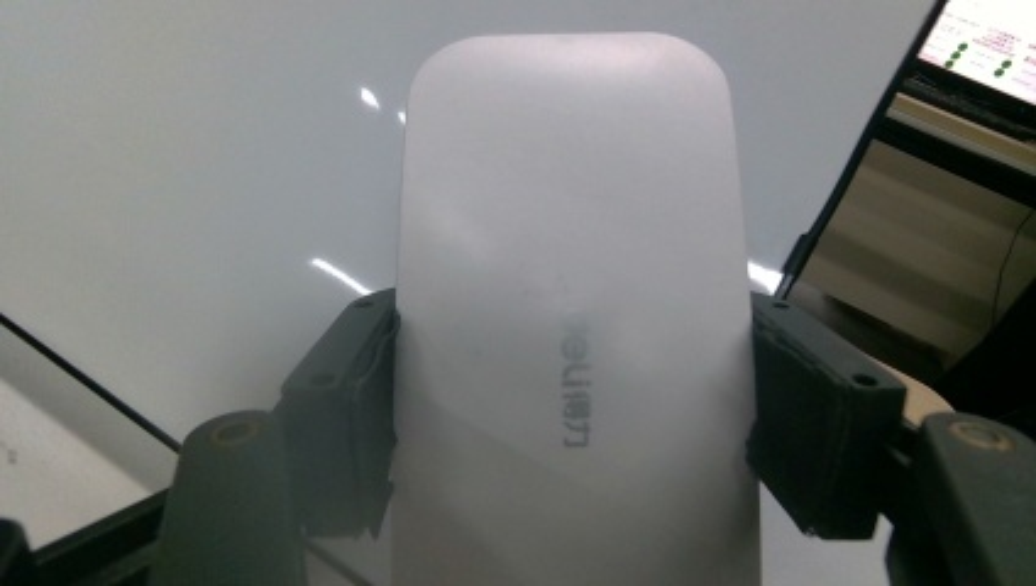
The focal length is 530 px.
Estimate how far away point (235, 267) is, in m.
0.171
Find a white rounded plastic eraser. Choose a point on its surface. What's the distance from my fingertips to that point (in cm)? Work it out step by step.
Where the fingertips would meet: pixel (559, 323), depth ≈ 11.2 cm
White rounded plastic eraser: pixel (572, 350), depth ≈ 8.3 cm
Ahead = object depth − fingertip depth = 8.3 − 11.2 = -2.9 cm
Right of the fingertips ≈ 0.0 cm
Down from the fingertips ≈ 0.2 cm
Total distance = √(ahead² + right² + down²) = √((-2.9)² + 0.0² + 0.2²) = 2.9 cm
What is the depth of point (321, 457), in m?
0.066
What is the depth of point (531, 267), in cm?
8.5
